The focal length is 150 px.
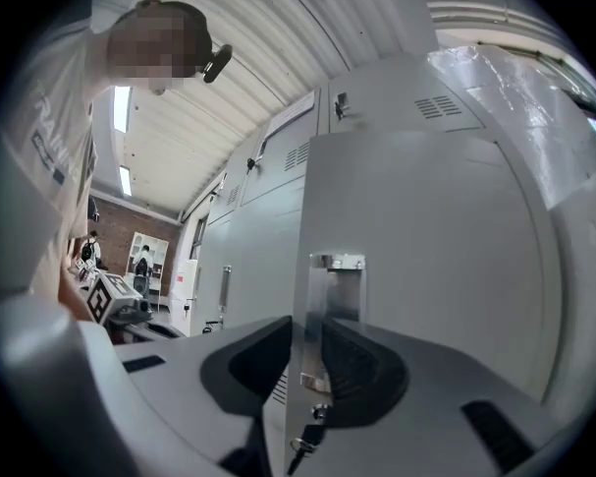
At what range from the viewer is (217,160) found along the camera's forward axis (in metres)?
2.192

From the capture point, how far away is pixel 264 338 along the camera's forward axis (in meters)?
0.073

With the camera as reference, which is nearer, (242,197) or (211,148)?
(242,197)

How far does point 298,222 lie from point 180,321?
68.92 inches

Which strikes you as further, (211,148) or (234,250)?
(211,148)

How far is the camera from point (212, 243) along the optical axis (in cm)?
49.7

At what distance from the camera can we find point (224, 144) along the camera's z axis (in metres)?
1.865

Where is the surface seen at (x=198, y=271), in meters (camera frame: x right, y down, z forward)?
(-0.398, 0.131, 0.527)

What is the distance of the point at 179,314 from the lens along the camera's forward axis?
46.42 inches

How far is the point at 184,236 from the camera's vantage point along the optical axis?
135.69 inches

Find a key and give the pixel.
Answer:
(309, 438)

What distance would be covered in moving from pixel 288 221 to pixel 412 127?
26.0 centimetres

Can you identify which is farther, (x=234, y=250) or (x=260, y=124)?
(x=260, y=124)

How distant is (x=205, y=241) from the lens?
56.1cm

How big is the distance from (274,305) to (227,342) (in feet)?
0.567

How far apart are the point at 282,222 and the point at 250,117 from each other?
1966 millimetres

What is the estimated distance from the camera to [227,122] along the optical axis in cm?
153.0

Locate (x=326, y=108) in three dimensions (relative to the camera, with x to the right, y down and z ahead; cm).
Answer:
(7.0, -34.1, 31.4)
